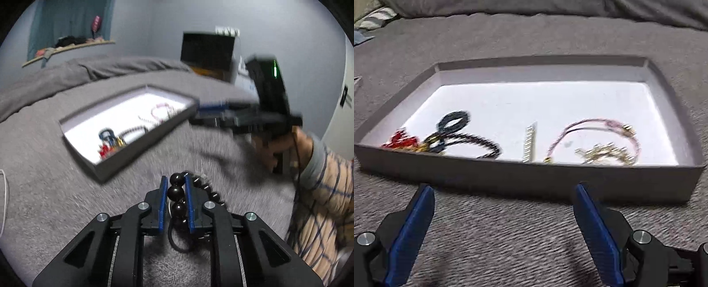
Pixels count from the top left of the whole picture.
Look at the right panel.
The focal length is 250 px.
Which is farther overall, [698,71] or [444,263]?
[698,71]

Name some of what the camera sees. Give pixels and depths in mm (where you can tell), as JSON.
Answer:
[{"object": "thin pearl clip", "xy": [530, 141], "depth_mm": 230}, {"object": "dark bead bracelet", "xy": [475, 141]}, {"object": "grey tray", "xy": [586, 180]}, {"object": "pink cord bracelet", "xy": [595, 125]}]

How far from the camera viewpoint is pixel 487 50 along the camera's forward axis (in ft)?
1.524

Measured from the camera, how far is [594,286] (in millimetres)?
119

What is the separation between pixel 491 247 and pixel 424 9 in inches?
40.90

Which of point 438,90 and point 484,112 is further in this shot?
point 438,90

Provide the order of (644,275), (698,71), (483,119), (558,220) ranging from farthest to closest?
1. (698,71)
2. (483,119)
3. (558,220)
4. (644,275)

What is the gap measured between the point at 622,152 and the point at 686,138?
5.7 cm

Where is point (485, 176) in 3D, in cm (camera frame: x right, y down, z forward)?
(-3.1, 2.3, 17.2)

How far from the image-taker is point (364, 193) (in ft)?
0.606

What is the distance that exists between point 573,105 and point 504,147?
0.304ft

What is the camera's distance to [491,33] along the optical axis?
56.1 centimetres

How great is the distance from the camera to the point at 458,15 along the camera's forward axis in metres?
0.797

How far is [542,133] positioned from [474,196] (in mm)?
92

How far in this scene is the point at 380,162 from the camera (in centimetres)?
19.2

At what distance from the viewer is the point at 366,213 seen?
0.545 ft

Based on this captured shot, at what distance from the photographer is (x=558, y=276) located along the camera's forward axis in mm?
127

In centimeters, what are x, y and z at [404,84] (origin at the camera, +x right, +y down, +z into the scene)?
(-20.8, -9.8, 37.9)
